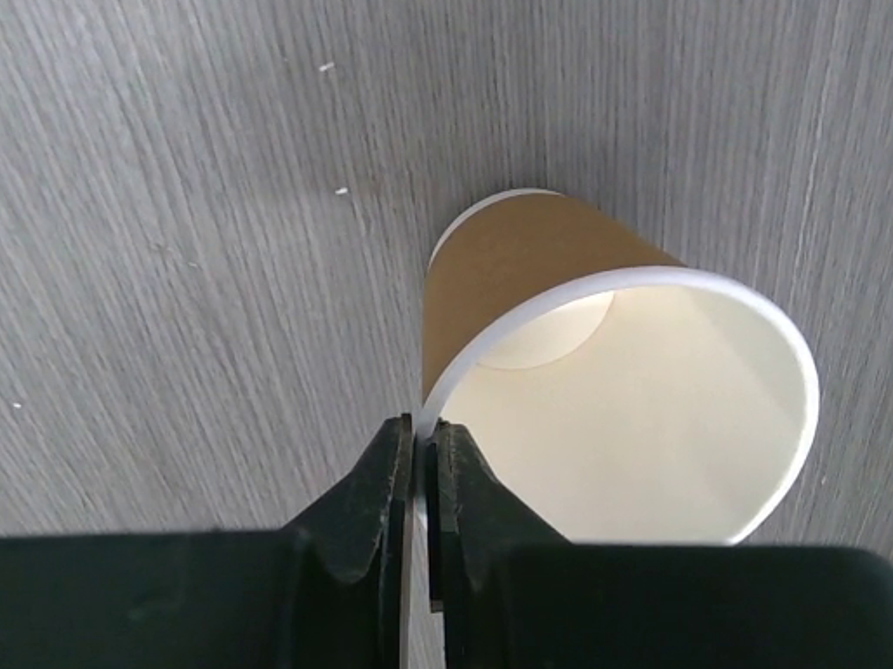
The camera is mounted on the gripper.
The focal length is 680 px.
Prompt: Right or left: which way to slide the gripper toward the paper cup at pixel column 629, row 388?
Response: Right

